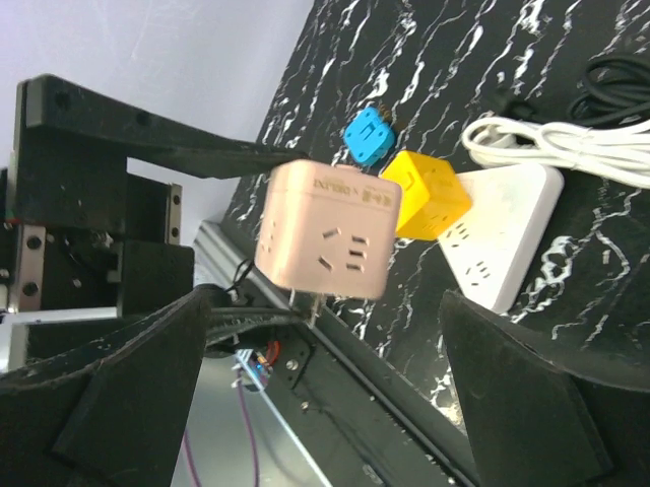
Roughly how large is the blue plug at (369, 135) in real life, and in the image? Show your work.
Physical span ≈ 5.7 cm
Endpoints: (352, 154), (384, 121)
Span in pixels = √((384 - 352)² + (154 - 121)²) = 46 px
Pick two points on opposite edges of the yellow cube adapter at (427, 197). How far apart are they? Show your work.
Physical span ≈ 8.2 cm
Endpoints: (416, 153), (438, 236)
Span in pixels = √((438 - 416)² + (236 - 153)²) = 86 px
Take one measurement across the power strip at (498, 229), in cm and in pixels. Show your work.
Physical span ≈ 6.7 cm
Endpoints: (464, 215), (537, 245)
Span in pixels = √((537 - 464)² + (245 - 215)²) = 79 px
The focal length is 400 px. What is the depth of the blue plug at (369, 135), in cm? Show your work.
Distance = focal length · physical span / span in pixels = 400 · 5.7 / 46 = 49.6 cm
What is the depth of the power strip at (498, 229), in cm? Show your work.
Distance = focal length · physical span / span in pixels = 400 · 6.7 / 79 = 33.9 cm
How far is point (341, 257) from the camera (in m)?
0.178
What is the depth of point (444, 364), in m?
0.397
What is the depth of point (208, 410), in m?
0.667
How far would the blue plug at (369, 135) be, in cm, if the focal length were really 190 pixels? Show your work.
Distance = focal length · physical span / span in pixels = 190 · 5.7 / 46 = 23.5 cm
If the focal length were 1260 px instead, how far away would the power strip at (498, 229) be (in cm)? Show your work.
Distance = focal length · physical span / span in pixels = 1260 · 6.7 / 79 = 106.9 cm
